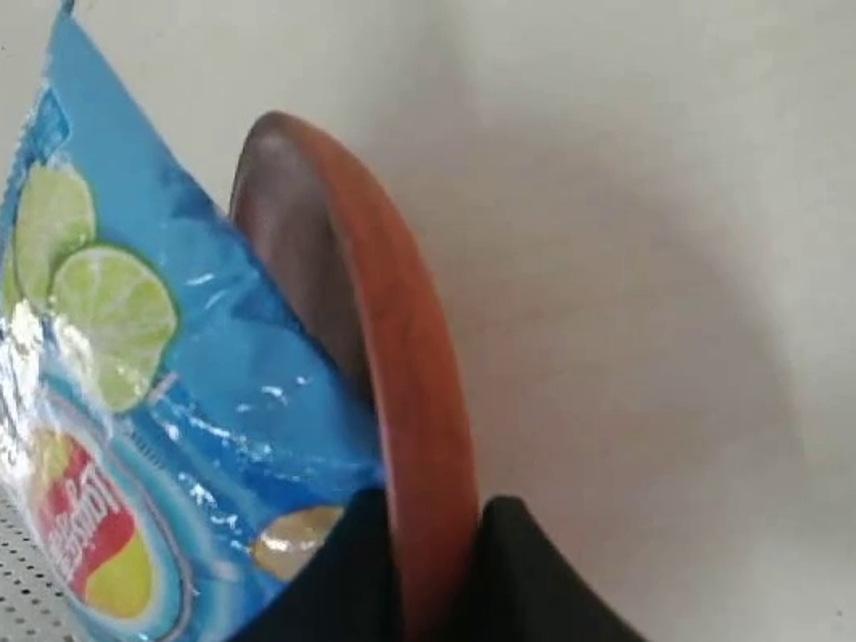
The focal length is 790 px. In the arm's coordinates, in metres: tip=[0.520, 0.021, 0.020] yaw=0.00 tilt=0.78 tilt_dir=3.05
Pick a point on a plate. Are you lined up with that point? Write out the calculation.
Plate: at (386, 369)
Going straight down, the gripper lands at: (582, 489)
Error right in the image ≈ 0.003 m
Error up in the image ≈ 0.036 m
Image right, in the arm's axes = (cos(yaw), sin(yaw)) = (cos(0.00), sin(0.00)) = (1.000, 0.000)
Image up, in the arm's axes = (-sin(yaw), cos(yaw)) = (0.000, 1.000)
Move = error right × image right + error up × image up = 0.003 × (1.000, 0.000) + 0.036 × (0.000, 1.000) = (0.003, 0.036) m
New position = tip + move = (0.520, 0.021) + (0.003, 0.036) = (0.523, 0.057) m
Length of the move = √(0.003² + 0.036²) = 0.036 m
Lined up (within 0.02 m)? 0.036 ≥ 0.02, so no
